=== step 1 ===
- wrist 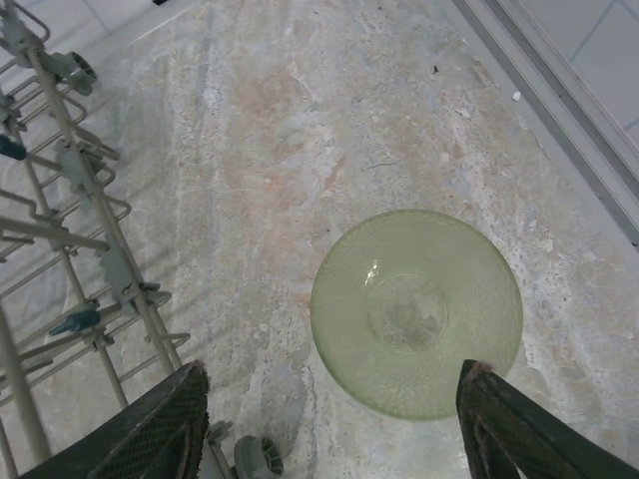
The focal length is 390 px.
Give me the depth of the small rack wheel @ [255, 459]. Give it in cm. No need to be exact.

23 centimeters

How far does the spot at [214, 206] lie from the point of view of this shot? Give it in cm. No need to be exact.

30 centimeters

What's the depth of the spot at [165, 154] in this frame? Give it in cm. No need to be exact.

31 centimeters

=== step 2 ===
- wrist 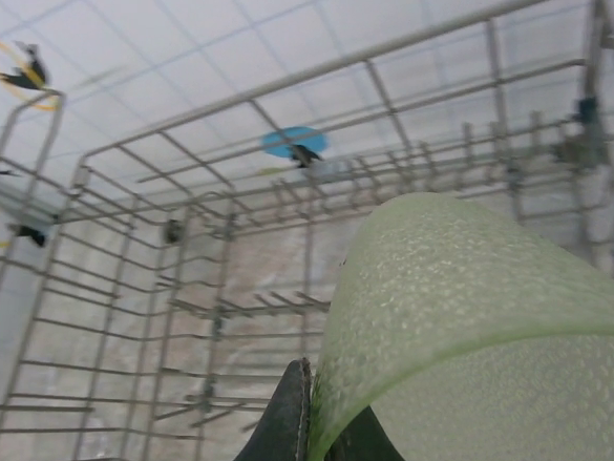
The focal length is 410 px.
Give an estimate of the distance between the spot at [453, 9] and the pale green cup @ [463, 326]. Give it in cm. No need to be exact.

33 centimeters

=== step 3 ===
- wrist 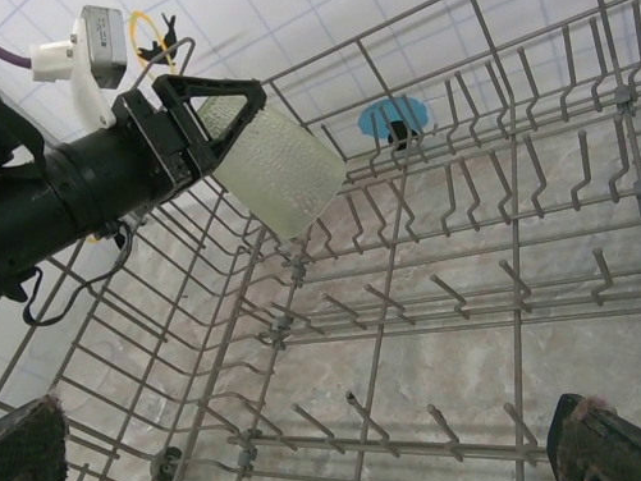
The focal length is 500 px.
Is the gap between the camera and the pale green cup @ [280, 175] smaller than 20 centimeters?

no

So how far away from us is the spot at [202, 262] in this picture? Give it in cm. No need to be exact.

70 centimeters

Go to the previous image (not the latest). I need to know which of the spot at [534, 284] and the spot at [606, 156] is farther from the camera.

the spot at [606, 156]

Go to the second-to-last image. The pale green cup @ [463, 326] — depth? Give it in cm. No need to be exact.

6 centimeters

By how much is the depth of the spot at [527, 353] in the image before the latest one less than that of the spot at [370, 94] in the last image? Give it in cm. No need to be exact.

48 centimeters

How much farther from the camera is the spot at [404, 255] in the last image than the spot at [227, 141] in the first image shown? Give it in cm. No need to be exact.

19 centimeters

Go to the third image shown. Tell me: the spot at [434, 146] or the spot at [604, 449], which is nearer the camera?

the spot at [604, 449]

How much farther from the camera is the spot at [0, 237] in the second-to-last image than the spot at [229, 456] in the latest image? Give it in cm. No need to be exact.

28 centimeters

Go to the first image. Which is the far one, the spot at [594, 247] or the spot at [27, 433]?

the spot at [594, 247]

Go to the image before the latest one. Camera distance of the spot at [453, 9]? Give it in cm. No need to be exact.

32 centimeters

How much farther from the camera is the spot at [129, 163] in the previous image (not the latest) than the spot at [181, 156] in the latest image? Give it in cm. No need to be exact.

29 centimeters

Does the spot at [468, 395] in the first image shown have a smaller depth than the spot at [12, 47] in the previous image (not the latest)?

yes

